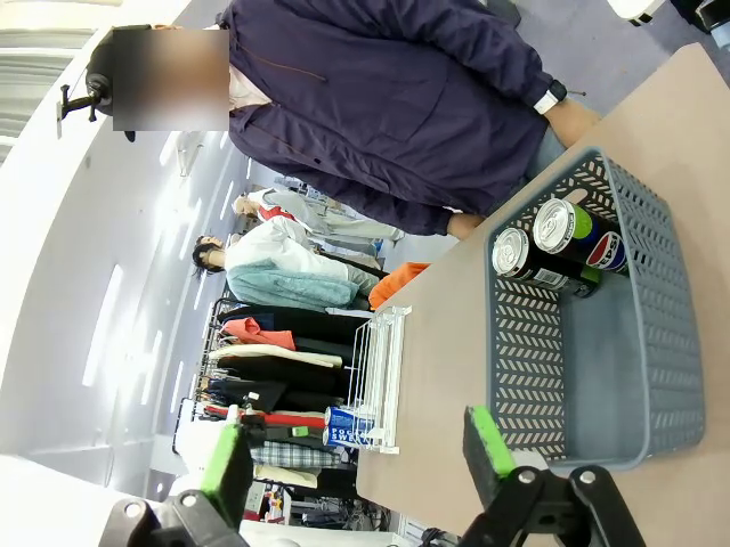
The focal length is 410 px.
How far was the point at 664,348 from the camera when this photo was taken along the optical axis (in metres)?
0.278

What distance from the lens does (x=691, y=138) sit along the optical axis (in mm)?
345

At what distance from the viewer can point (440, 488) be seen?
2.377 ft

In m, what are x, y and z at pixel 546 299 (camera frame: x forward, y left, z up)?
(0.525, -0.246, -0.024)

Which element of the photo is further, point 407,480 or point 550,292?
point 407,480

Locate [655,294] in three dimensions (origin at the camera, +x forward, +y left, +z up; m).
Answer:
(0.295, -0.249, -0.011)

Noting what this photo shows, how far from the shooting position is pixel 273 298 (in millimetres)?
1812

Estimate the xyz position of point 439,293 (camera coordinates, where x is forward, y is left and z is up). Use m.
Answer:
(0.952, -0.172, -0.028)

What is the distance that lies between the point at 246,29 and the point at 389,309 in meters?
0.902

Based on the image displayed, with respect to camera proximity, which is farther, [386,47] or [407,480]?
[407,480]

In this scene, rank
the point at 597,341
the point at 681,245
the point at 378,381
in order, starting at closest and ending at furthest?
the point at 681,245
the point at 597,341
the point at 378,381

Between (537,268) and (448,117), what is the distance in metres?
0.318

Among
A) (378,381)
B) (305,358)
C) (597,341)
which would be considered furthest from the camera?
(305,358)

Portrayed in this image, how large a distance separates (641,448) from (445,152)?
0.538 metres

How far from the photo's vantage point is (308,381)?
162.4 cm

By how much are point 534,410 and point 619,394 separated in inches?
4.15

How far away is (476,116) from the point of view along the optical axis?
25.02 inches

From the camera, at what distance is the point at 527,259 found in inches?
17.79

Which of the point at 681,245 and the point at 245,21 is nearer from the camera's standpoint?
the point at 681,245

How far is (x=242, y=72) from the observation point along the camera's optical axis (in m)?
0.601

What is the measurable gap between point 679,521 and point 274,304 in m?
1.702

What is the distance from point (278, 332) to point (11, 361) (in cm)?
165.4

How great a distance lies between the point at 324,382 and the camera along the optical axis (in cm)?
164.2
